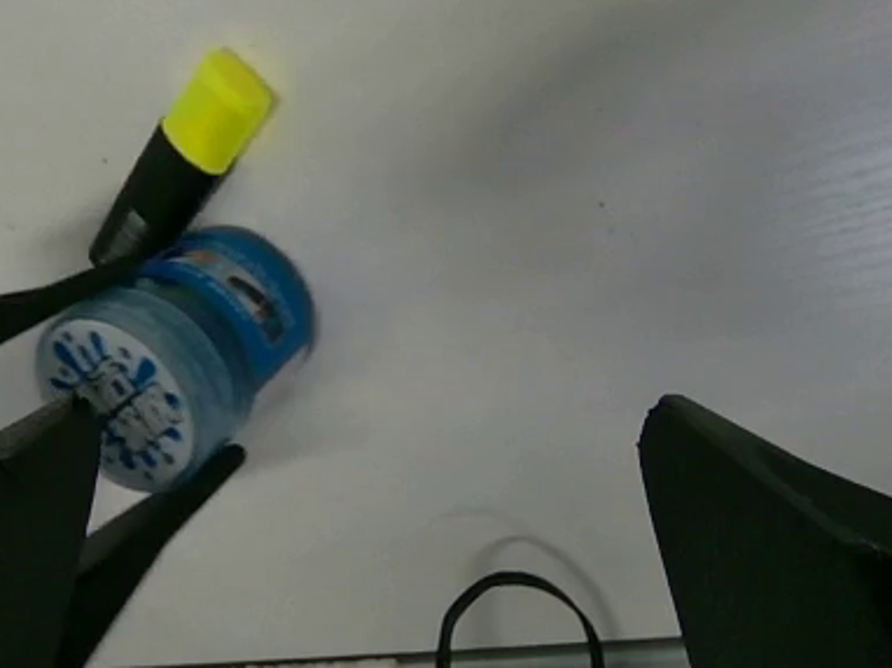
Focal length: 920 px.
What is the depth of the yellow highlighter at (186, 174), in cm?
30.3
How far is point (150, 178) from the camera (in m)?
0.31
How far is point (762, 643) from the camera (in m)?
0.10
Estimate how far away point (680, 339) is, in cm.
27.9
